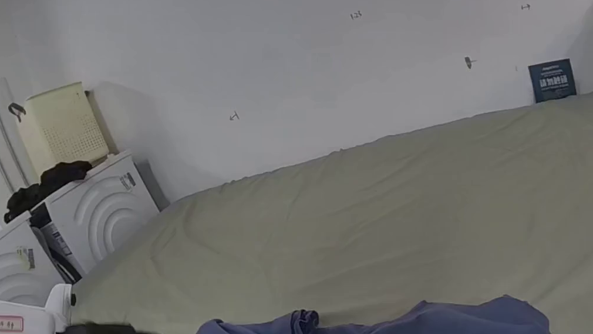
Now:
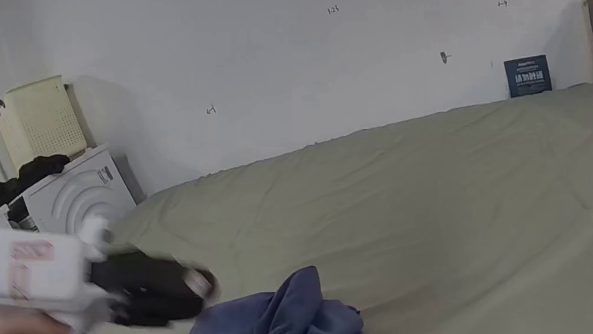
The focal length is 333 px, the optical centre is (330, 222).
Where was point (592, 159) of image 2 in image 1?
out of view
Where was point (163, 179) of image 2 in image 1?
[186, 185]
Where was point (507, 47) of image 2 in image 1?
[533, 51]
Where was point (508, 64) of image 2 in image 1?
[532, 68]
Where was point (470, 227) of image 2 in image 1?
[505, 240]
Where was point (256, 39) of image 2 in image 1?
[278, 45]
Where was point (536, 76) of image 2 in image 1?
[561, 80]
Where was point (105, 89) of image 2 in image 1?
[127, 96]
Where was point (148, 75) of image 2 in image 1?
[169, 82]
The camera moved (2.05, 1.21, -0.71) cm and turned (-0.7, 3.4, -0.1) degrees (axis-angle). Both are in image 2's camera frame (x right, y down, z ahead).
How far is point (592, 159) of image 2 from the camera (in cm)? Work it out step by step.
Match in image 1: out of view, so can't triangulate
Depth ≈ 47.1 cm
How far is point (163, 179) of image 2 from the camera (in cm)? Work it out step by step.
Match in image 1: (186, 185)
Lens distortion: too large to triangulate
Depth ≈ 158.6 cm
